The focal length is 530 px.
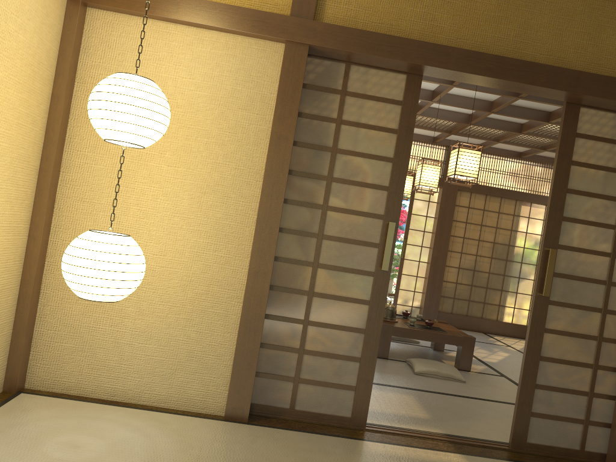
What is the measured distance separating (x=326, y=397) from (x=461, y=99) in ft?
14.1

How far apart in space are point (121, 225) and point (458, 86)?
12.8ft

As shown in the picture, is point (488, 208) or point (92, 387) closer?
point (92, 387)

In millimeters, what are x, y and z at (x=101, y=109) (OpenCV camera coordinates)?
(-880, -518, 2280)

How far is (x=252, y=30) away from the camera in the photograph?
307cm

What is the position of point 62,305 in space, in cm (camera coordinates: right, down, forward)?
(-142, 43, 309)

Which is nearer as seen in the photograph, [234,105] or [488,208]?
[234,105]

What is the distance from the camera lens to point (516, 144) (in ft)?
25.7

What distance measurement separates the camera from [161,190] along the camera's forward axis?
3116mm

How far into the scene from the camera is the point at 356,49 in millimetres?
3112

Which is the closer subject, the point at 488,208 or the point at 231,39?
the point at 231,39

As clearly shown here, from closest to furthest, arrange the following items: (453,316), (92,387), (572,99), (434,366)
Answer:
(92,387)
(572,99)
(434,366)
(453,316)

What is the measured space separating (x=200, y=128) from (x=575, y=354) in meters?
2.74

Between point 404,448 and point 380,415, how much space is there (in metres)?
0.52

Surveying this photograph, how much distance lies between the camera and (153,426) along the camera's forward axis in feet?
9.20

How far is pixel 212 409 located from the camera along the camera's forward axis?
124 inches

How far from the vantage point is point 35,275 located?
2982 mm

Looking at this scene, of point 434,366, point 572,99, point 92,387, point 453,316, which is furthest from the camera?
point 453,316

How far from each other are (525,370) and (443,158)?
5.73 metres

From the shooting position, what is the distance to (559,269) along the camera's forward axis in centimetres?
340

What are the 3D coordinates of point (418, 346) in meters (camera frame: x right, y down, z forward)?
(1.34, 1.40, 6.43)

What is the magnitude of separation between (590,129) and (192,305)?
8.93ft

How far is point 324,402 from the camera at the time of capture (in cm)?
331
